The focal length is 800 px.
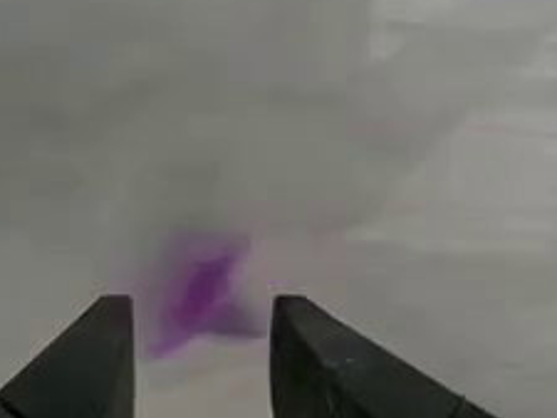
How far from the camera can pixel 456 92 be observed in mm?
140

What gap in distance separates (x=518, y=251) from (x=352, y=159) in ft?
0.130

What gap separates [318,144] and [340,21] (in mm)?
20

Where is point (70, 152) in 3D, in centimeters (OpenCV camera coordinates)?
(-3.3, -0.9, 12.3)

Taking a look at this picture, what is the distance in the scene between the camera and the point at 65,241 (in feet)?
0.421

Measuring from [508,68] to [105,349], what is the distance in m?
0.088

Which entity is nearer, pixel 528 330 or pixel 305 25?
pixel 305 25

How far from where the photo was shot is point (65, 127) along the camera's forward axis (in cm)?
12.1

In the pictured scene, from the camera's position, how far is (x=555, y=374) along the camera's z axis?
0.172 m

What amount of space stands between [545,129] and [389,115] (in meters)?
0.030

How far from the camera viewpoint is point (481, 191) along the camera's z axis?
14.9 centimetres

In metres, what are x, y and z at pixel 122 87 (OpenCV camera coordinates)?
(-0.024, -0.019, 0.121)

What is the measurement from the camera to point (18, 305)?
130mm

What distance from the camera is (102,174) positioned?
0.126 m

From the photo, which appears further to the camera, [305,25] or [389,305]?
[389,305]

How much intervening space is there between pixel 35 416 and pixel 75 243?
2.49 inches

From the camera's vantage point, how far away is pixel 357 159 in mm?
139

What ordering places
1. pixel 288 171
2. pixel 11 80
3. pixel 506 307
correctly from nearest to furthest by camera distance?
pixel 11 80, pixel 288 171, pixel 506 307

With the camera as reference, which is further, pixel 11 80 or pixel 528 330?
pixel 528 330

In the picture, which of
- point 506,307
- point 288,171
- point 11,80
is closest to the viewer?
point 11,80

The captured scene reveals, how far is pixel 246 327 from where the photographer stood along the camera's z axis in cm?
14.6

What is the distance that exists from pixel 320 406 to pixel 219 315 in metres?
0.057

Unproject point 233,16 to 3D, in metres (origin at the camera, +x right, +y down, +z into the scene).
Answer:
(-0.007, -0.029, 0.123)
